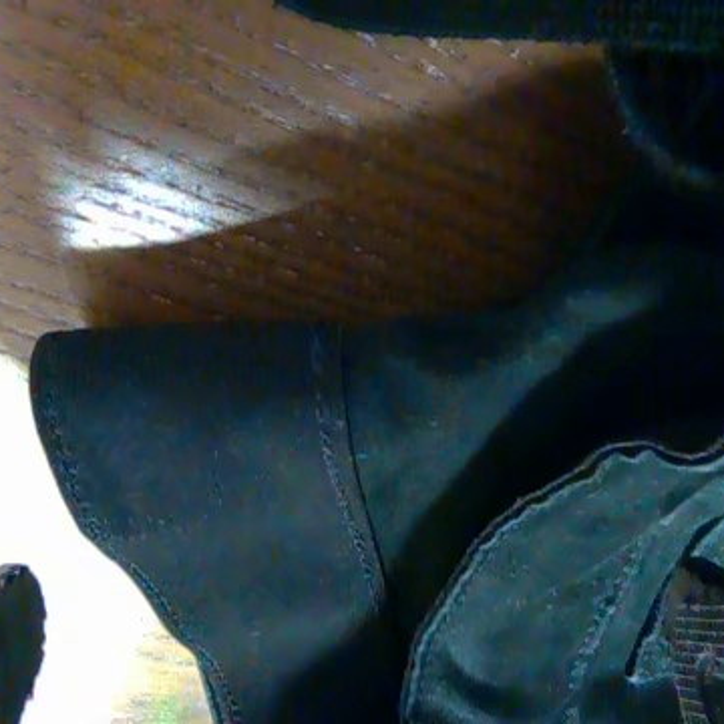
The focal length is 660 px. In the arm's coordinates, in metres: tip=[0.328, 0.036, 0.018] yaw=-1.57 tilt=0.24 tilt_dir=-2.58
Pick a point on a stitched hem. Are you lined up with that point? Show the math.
Stitched hem: pixel (334, 433)
Going straight down, the gripper lands at: (326, 533)
Gap right in the image ≈ 0.002 m
Gap up in the image ≈ 0.018 m
Image right, in the arm's axes = (cos(yaw), sin(yaw)) = (cos(-1.57), sin(-1.57)) = (0.001, -1.000)
Image up, in the arm's axes = (-sin(yaw), cos(yaw)) = (1.000, 0.001)
Move = gap right × image right + gap up × image up = 0.002 × (0.001, -1.000) + 0.018 × (1.000, 0.001) = (0.018, -0.002) m
New position = tip + move = (0.328, 0.036) + (0.018, -0.002) = (0.346, 0.034) m
Distance to move = √(0.018² + (-0.002)²) = 0.018 m
Lined up (within 0.02 m)? 0.018 < 0.02, so yes
